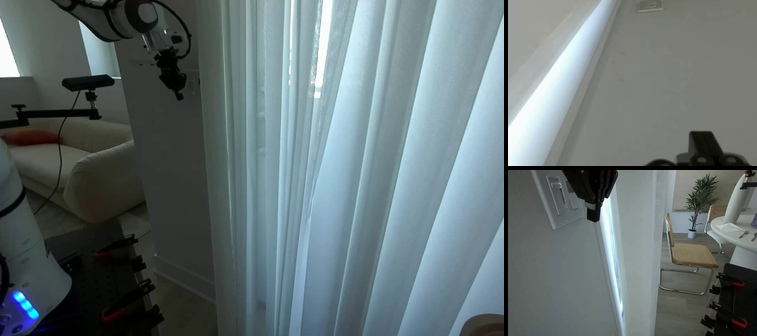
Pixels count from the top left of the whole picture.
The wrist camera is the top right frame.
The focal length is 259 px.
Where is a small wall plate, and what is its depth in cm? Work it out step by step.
Position in the image: (650, 5)
Endpoints: (637, 7), (662, 4)
Size in pixels = sqrt((662 - 637)^2 + (7 - 4)^2) = 25 px
Physical size ≈ 7.3 cm
Distance = focal length * physical size / size in pixels = 259 * 7.3 / 25 = 75.6 cm
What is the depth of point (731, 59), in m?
0.420
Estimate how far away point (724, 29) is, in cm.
52.6
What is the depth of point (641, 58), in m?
0.468
